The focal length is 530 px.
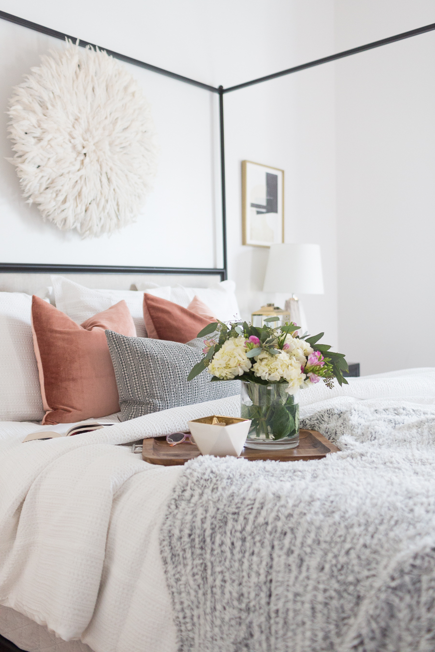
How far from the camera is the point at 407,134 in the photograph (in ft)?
11.7

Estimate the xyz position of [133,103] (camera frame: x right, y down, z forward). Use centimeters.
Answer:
(-38, -101, 239)

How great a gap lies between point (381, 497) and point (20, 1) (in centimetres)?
230

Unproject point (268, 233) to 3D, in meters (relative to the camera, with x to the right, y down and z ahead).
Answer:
(0.33, -0.59, 3.39)

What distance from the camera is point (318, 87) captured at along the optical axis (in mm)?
3797

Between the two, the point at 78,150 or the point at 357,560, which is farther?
the point at 78,150

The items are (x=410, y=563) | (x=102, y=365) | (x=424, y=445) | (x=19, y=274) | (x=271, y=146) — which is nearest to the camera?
(x=410, y=563)

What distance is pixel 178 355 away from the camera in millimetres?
1620

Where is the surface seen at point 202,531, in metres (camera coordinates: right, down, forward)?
(-0.03, 0.36, 0.92)

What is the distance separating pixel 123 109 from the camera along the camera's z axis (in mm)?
2359

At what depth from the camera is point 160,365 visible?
5.17 ft

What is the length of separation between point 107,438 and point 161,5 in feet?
7.78

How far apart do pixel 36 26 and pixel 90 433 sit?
1.71 m

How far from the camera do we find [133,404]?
5.24 feet

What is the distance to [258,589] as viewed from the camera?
831 millimetres

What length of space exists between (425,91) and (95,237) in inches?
97.7

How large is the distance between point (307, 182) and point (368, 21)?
1.22m

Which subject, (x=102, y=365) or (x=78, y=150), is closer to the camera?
(x=102, y=365)

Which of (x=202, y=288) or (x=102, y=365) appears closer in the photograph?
(x=102, y=365)

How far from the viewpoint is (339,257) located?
13.2 feet

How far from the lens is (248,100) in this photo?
324 centimetres

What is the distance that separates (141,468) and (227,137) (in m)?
2.43

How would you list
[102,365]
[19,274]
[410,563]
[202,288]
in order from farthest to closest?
[202,288], [19,274], [102,365], [410,563]
